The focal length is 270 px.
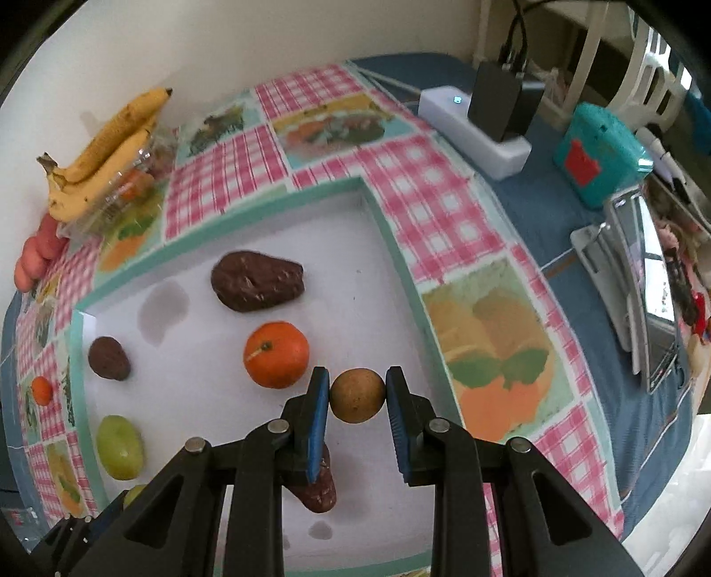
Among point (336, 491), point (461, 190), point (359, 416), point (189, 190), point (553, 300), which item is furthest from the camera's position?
point (189, 190)

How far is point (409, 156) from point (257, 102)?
8.92 inches

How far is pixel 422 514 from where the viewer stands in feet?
0.400

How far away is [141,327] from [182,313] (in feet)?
0.160

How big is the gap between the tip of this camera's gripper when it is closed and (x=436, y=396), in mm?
48

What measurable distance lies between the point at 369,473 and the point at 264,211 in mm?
172

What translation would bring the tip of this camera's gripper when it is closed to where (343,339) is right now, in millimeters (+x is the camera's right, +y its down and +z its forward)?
(-7, -17, 28)

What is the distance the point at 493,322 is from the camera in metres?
0.156

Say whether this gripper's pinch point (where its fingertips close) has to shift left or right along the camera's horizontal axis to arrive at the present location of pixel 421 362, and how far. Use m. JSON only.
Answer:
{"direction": "right", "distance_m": 0.037}

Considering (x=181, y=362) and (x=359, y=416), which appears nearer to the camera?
(x=359, y=416)

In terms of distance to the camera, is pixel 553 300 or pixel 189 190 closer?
pixel 553 300

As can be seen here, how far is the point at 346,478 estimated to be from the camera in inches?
5.22

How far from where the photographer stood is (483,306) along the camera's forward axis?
6.26 inches

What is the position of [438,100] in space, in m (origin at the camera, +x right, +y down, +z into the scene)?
(0.079, -0.191, 0.194)

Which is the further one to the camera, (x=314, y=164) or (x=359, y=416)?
(x=314, y=164)

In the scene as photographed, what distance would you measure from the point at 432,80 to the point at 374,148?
7.50 inches

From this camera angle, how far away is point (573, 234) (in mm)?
169

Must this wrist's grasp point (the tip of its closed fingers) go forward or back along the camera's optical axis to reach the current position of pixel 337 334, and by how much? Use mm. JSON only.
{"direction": "forward", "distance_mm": 29}

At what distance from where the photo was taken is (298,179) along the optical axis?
193 mm

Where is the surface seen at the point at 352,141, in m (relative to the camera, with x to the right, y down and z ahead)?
(-0.002, -0.138, 0.202)

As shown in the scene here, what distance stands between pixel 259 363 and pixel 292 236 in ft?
0.303

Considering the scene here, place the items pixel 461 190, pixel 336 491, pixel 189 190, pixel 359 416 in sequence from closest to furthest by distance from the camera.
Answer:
pixel 359 416, pixel 336 491, pixel 461 190, pixel 189 190

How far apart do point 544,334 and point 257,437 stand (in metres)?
0.175

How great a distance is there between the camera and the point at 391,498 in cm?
12.7

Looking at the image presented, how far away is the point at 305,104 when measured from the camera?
24.6cm

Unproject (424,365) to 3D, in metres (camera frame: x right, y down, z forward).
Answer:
(0.039, 0.034, 0.147)

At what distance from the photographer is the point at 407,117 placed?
0.215 metres
